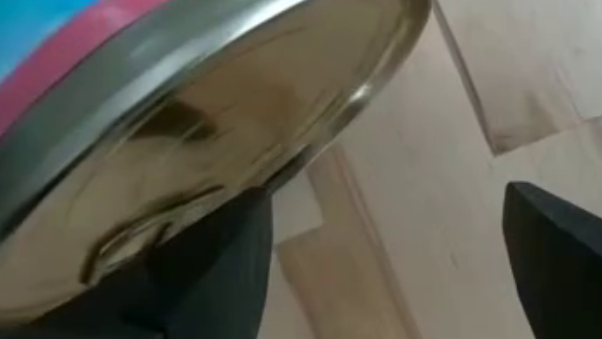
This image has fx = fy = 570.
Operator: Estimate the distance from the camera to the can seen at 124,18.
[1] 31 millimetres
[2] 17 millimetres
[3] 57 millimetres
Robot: 3
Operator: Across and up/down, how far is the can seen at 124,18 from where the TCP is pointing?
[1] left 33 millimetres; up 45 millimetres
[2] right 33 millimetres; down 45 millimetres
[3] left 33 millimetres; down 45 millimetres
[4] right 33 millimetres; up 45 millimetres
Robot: 1
